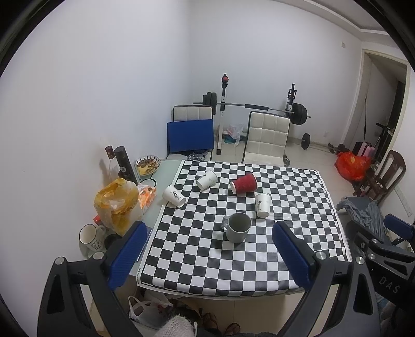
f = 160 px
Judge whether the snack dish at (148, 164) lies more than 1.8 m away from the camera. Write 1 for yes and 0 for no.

0

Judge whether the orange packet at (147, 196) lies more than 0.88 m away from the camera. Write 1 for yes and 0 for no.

0

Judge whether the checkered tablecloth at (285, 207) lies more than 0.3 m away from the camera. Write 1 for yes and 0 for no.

1

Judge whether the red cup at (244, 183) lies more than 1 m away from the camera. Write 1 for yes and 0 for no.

0

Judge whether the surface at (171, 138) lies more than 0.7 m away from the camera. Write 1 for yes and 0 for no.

1

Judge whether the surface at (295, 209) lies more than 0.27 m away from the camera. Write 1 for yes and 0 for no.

1

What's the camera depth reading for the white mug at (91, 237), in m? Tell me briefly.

Maybe 0.482 m.

